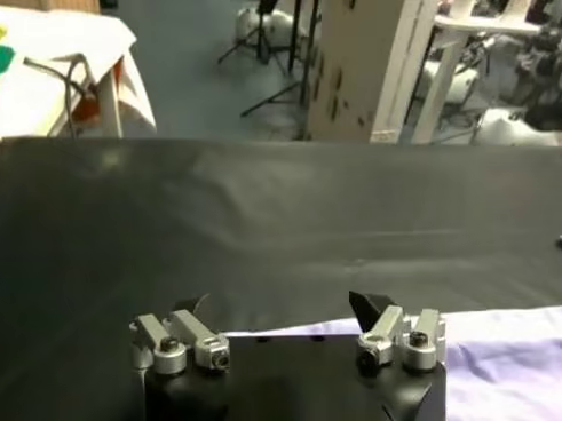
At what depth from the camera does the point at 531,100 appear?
2110mm

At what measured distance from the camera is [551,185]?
460 millimetres

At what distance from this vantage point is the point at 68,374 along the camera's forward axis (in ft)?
0.730

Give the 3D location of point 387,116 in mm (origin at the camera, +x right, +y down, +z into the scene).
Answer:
(353, -313, 1262)

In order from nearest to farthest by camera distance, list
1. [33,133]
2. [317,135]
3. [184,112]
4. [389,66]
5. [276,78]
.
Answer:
1. [33,133]
2. [389,66]
3. [317,135]
4. [184,112]
5. [276,78]

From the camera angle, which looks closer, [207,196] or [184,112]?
[207,196]

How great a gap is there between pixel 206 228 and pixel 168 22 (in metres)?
4.206

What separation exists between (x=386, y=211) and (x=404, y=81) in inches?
37.46

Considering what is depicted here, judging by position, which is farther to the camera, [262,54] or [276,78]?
[262,54]

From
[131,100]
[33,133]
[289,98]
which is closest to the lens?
[33,133]

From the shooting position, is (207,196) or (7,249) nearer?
(7,249)

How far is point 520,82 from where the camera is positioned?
3017 mm

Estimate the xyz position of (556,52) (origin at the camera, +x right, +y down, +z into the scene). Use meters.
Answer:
(1.035, -0.595, 1.441)

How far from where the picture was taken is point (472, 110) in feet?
9.113

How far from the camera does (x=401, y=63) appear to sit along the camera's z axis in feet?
3.792

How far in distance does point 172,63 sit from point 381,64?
2247 mm

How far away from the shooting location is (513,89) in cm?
317.8

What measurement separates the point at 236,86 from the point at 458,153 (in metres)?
2.434

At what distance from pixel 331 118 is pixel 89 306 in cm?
150.8

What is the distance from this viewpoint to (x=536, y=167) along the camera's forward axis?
0.492 meters

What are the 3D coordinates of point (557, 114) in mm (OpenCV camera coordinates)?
(1413, -487, 1959)

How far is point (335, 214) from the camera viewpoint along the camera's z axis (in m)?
0.371

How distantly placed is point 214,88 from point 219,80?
0.522 ft
